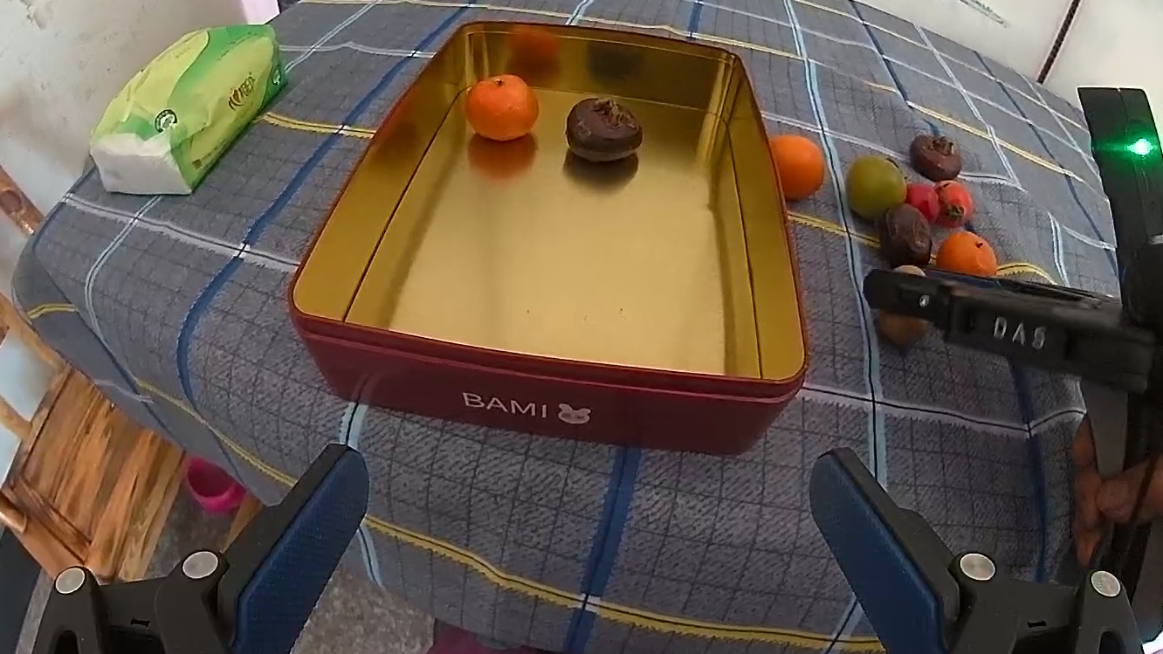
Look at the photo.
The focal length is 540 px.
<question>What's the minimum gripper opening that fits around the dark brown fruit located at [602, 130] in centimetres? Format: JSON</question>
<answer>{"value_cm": 4.1}</answer>
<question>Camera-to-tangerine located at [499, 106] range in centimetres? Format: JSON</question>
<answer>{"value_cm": 27.7}</answer>
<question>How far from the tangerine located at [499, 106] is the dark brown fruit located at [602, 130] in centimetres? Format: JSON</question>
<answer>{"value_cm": 5.7}</answer>
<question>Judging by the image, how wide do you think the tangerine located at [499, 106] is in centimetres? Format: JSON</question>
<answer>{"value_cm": 4.0}</answer>
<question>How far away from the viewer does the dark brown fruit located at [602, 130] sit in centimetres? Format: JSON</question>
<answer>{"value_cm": 27.9}</answer>
